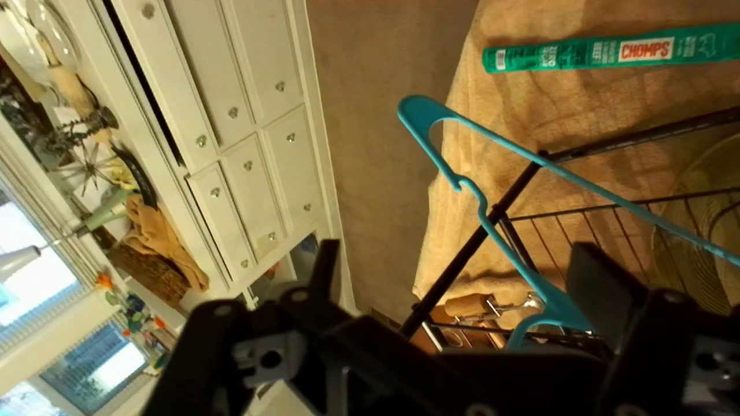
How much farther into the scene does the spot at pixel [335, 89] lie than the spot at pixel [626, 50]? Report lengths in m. 1.43 meters
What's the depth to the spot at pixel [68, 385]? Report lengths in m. 2.10 meters
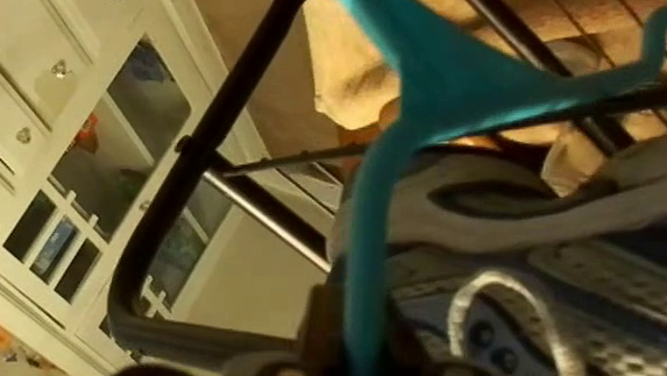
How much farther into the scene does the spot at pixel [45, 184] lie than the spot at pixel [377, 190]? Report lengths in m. 2.01 meters
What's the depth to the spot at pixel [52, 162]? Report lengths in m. 2.08 meters
